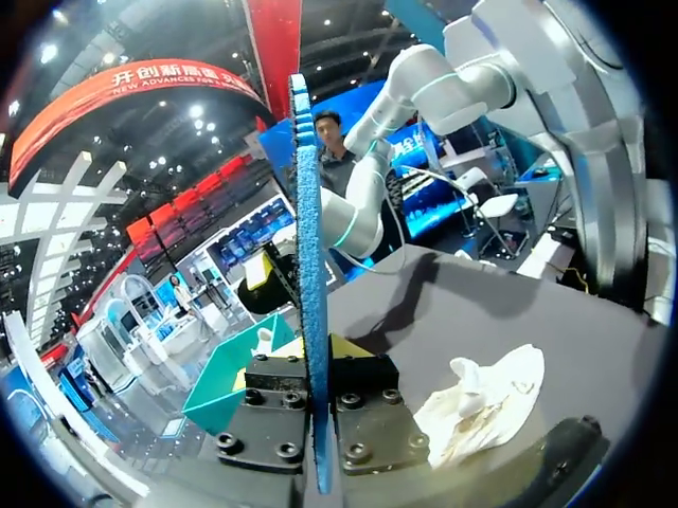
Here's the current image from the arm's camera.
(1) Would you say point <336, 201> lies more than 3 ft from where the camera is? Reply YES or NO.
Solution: NO
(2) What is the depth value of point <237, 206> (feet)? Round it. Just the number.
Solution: 19
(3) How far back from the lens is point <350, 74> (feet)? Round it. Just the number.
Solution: 15
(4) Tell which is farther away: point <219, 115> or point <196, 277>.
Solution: point <196, 277>
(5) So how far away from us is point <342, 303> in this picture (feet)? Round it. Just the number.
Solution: 3
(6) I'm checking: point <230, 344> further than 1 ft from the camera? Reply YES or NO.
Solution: YES
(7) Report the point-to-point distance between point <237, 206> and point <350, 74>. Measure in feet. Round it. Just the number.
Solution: 16
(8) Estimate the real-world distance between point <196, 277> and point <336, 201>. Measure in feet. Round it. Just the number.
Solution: 21
